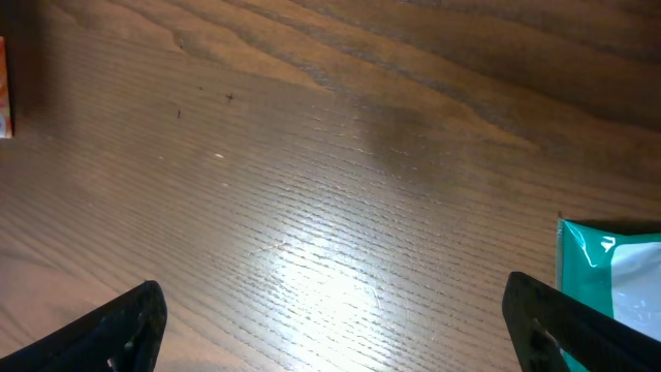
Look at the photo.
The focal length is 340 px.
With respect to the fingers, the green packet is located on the right.
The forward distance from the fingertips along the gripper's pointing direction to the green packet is 4.5 cm.
